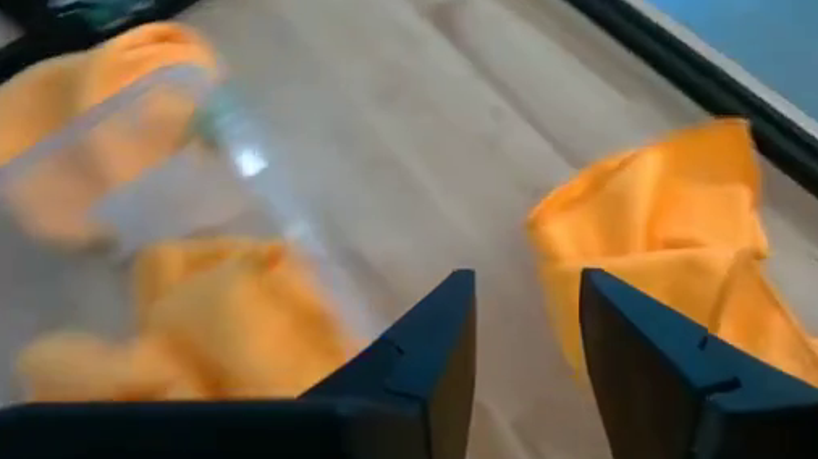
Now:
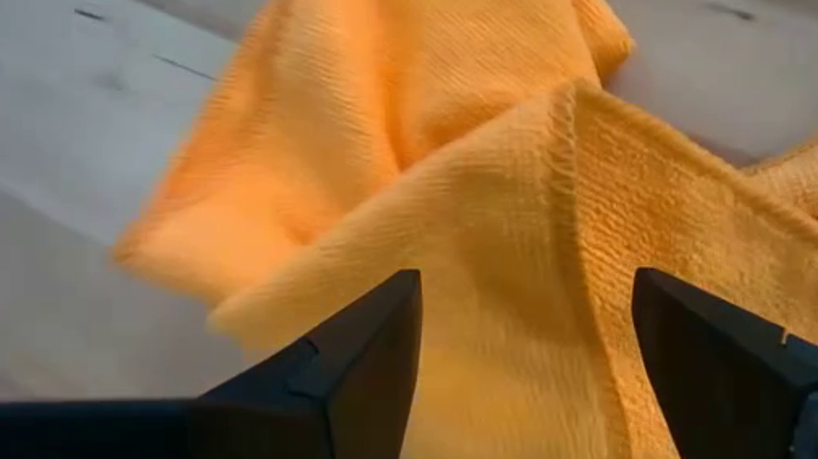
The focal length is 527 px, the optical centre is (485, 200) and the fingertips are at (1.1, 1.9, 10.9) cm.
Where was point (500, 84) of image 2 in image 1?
[707, 237]
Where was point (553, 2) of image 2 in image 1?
[744, 218]
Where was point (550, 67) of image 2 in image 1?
[731, 240]
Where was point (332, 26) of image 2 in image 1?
[639, 181]
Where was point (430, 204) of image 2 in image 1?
[667, 267]
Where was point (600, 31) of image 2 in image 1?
[757, 241]
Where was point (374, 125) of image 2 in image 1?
[641, 228]
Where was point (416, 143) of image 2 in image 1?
[658, 242]
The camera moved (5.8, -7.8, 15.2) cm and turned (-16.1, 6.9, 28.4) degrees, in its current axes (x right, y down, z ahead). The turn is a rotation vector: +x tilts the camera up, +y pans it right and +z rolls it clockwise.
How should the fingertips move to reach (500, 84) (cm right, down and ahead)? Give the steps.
In image 1: (707, 237)
Lens distortion: small
With the camera's turn undone = (707, 237) rotated by (16.1, -6.9, -28.4) degrees = (601, -2)
Disparity in x = 601 - 500 = 101 px
Pixels from centre = 601 - 485 = 116 px
Depth = (focal length · move right - pixels from centre · move ahead) / disparity = (527 · 5.8 - 116 · 15.2) / 101 = (3056.6 - 1763.2) / 101 = 1293.4 / 101 = 12.8 cm
Right of the camera = (x - centre x) · depth / focal length = (500 - 485) · 12.8 / 527 = 0.4 cm
Down from the camera = (y - centre y) · depth / focal length = (84 - 200) · 12.8 / 527 = -2.8 cm
Offset = (right, down, depth) - fingertips = (0.4, -2.8, 12.8) - (1.1, 1.9, 10.9) = (-0.7, -4.7, 1.9) cm
Between the fingers? no
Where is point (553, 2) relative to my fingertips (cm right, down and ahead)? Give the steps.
In image 1: (744, 218)
Lens distortion: small
With the camera's turn undone = (744, 218) rotated by (16.1, -6.9, -28.4) degrees = (626, -38)
Disparity in x = 626 - 553 = 73 px
Pixels from centre = 626 - 485 = 141 px
Depth = (focal length · move right - pixels from centre · move ahead) / disparity = (527 · 5.8 - 141 · 15.2) / 73 = (3056.6 - 2143.2) / 73 = 913.4 / 73 = 12.5 cm
Right of the camera = (x - centre x) · depth / focal length = (553 - 485) · 12.5 / 527 = 1.6 cm
Down from the camera = (y - centre y) · depth / focal length = (2 - 200) · 12.5 / 527 = -4.7 cm
Offset = (right, down, depth) - fingertips = (1.6, -4.7, 12.5) - (1.1, 1.9, 10.9) = (0.5, -6.6, 1.6) cm
Between the fingers? no
